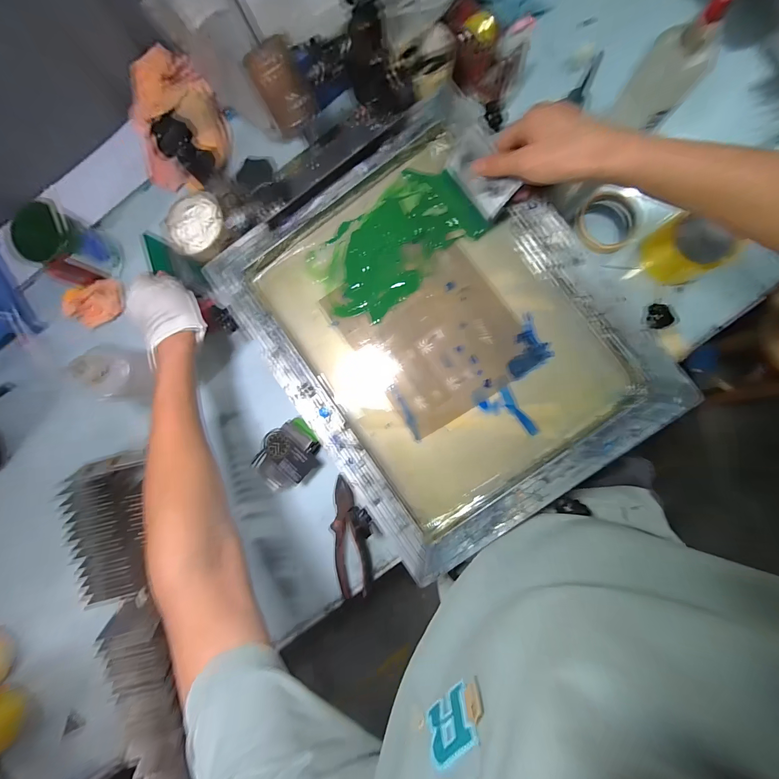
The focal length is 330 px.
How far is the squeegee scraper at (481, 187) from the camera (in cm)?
38.5
